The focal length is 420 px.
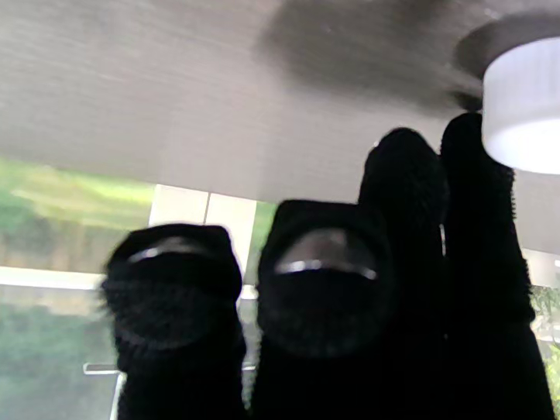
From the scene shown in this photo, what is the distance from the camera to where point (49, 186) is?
0.370m

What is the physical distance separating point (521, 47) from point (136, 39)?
81 millimetres

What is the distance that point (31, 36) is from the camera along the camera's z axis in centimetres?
11.1

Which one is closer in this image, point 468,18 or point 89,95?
point 468,18

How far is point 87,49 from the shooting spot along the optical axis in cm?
11.1

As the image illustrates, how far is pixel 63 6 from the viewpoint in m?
0.091

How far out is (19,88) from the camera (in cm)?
15.9

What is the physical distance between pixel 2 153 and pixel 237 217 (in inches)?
6.80

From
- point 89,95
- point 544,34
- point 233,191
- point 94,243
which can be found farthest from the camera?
point 94,243

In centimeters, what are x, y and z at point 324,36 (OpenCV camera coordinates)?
(0.9, -3.3, 8.0)

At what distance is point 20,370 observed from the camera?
364 mm

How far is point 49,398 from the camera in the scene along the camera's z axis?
368mm

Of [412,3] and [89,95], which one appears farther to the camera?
[89,95]

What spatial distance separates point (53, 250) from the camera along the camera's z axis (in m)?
0.370

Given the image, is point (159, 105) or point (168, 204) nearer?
point (159, 105)

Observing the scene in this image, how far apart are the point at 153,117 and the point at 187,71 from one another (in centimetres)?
5.5

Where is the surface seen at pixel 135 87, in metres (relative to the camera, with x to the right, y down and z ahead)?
(-0.042, -0.036, 0.135)

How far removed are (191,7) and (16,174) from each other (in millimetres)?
338

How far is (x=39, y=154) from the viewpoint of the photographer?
1.031ft

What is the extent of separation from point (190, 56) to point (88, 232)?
1.000 ft

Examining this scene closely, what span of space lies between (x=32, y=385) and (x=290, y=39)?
1.227 ft

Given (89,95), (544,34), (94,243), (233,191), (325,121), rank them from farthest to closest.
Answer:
(94,243) > (233,191) > (89,95) > (325,121) > (544,34)

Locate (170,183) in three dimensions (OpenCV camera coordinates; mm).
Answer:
(-83, -22, 356)
